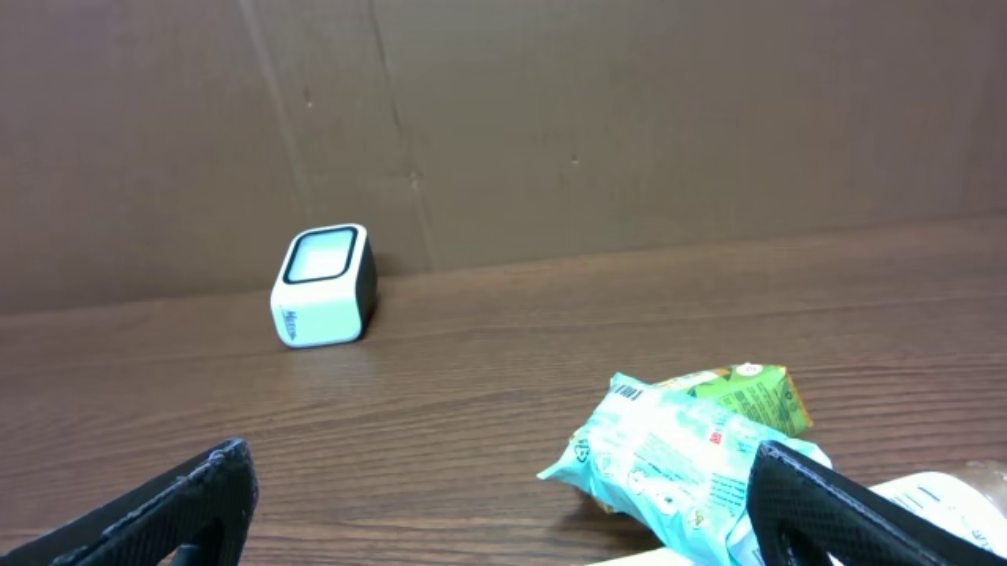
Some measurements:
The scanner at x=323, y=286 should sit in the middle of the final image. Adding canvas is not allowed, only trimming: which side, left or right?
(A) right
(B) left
A
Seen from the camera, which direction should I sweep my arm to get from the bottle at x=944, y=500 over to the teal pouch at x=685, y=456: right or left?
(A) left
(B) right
A
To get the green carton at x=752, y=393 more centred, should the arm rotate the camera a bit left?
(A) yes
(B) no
B
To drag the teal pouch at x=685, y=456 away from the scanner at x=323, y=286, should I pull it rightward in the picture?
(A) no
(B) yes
B
